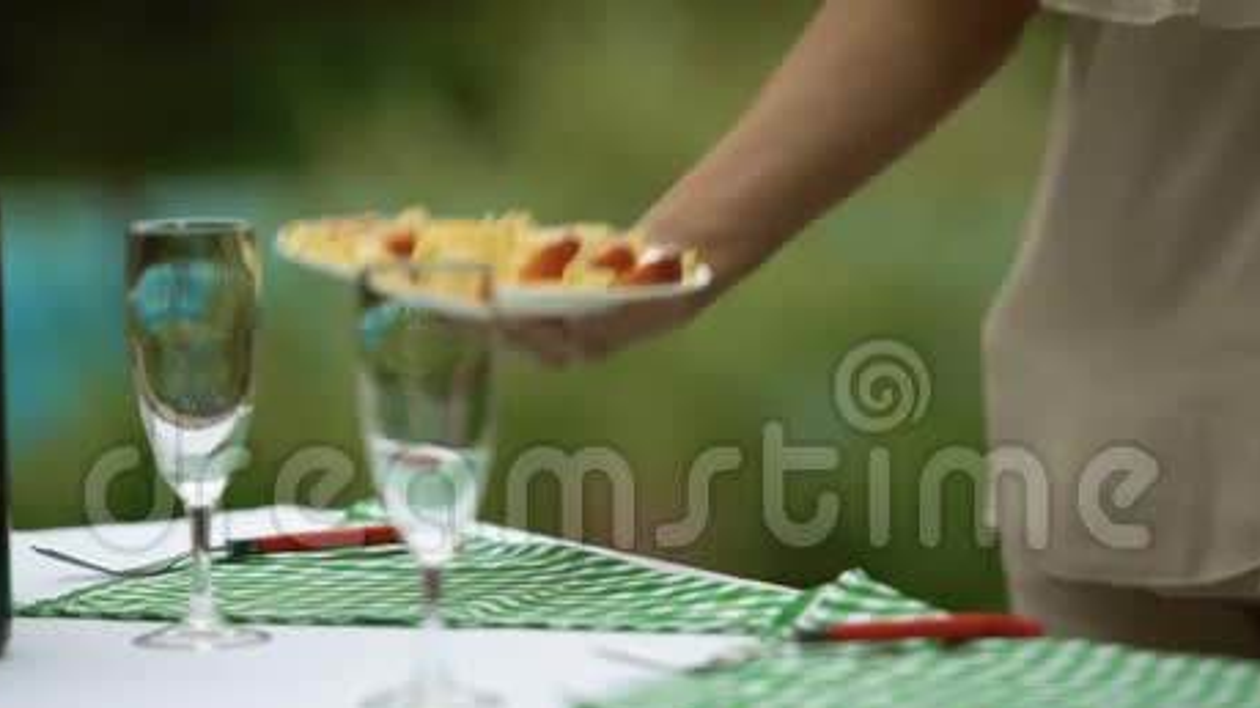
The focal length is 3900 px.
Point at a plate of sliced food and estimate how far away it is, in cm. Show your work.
Position in the image: (506, 253)
Endpoints: (275, 242), (709, 275)
Size in the image = sqrt((709 - 275)^2 + (275 - 242)^2) = 435 px
Physical size: about 22.7 cm
Depth = focal length * physical size / size in the image = 3900 * 22.7 / 435 = 203.5 cm
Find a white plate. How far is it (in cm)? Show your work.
Position in the image: (511, 289)
Endpoints: (281, 256), (704, 289)
Size in the image = sqrt((704 - 281)^2 + (289 - 256)^2) = 424 px
Physical size: about 21.7 cm
Depth = focal length * physical size / size in the image = 3900 * 21.7 / 424 = 199.6 cm
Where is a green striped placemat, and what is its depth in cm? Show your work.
Position in the image: (470, 591)
Endpoints: (26, 607), (923, 607)
Size in the image = 923 - 26 = 897 px
Physical size: about 49.5 cm
Depth = focal length * physical size / size in the image = 3900 * 49.5 / 897 = 215.2 cm
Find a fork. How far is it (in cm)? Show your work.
Position in the image: (855, 635)
Endpoints: (602, 657), (1036, 624)
Size in the image = sqrt((1036 - 602)^2 + (657 - 624)^2) = 435 px
Physical size: about 21.2 cm
Depth = focal length * physical size / size in the image = 3900 * 21.2 / 435 = 190.1 cm
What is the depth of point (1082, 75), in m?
2.529
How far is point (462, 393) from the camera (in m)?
1.772
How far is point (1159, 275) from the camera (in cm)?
246.2
